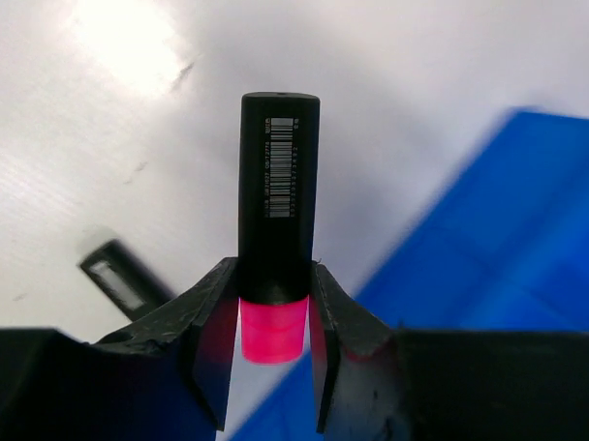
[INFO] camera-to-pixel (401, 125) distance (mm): 222
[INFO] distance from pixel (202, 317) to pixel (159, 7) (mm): 158
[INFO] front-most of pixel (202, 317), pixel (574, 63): pixel (202, 317)
